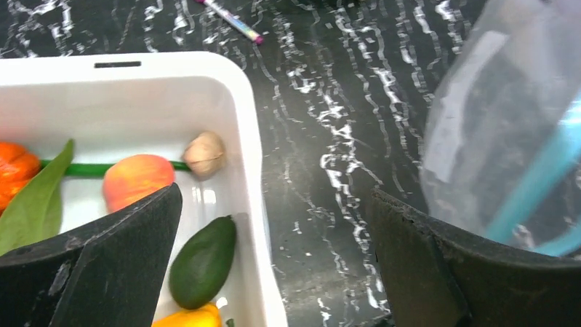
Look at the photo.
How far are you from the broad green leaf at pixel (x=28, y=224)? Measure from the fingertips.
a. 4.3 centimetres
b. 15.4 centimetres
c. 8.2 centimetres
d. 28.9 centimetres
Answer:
d
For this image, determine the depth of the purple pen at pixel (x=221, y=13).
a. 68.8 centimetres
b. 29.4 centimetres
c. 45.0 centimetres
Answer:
c
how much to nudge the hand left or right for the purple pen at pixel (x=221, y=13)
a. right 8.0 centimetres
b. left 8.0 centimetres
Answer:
b
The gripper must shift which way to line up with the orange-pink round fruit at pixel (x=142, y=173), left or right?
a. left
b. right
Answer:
a
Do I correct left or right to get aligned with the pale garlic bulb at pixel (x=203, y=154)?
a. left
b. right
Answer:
a
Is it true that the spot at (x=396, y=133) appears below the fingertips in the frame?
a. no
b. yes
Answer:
a
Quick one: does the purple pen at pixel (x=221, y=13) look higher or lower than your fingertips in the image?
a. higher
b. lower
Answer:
a
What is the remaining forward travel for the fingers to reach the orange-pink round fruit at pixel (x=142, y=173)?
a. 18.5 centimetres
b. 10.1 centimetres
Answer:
b
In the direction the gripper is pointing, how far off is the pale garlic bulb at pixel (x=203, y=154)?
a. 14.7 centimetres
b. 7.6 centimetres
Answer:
a
